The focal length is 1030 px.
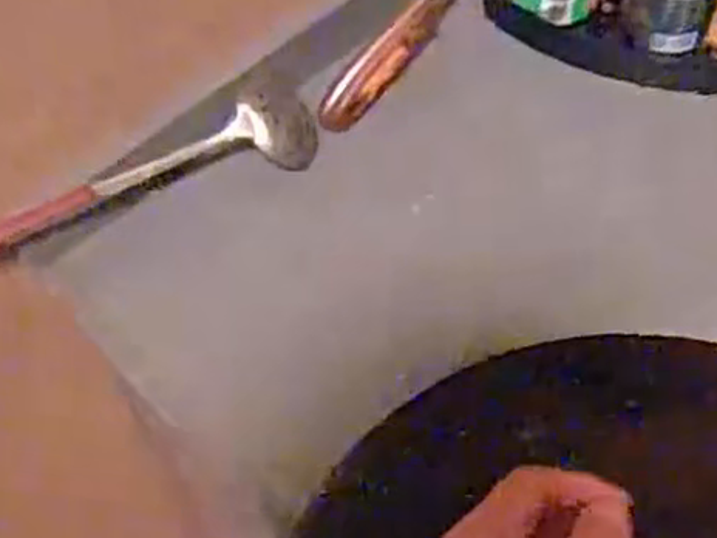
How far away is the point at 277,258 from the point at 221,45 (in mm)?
148

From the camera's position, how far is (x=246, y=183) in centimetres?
69.6

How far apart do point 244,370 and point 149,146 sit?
0.172 m

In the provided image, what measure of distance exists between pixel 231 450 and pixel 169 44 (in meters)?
0.276

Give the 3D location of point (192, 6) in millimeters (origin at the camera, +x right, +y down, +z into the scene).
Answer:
(-103, -161, 648)

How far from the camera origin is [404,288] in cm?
77.8

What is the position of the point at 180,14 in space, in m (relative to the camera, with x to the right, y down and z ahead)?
(-0.110, -0.155, 0.643)

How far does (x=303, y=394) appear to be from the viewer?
74.8cm

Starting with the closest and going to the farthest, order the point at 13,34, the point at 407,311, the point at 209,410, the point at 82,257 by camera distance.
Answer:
the point at 13,34 → the point at 82,257 → the point at 209,410 → the point at 407,311

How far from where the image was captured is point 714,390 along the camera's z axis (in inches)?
21.37

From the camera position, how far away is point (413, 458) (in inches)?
19.67

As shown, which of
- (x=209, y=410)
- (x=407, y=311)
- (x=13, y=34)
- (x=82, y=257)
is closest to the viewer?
(x=13, y=34)

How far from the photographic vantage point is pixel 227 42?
0.668 m

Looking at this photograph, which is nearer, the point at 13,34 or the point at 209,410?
the point at 13,34

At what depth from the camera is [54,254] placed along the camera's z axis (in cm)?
59.8

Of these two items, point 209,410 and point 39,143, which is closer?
point 39,143

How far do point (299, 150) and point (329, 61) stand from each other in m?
0.063

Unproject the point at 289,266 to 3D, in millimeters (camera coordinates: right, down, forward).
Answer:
(-49, -1, 728)

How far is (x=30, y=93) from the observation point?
0.574m

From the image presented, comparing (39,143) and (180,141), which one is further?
(180,141)

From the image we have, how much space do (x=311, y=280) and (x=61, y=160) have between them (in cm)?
21.1

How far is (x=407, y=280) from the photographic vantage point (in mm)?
777

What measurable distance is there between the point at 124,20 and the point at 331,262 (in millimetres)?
224
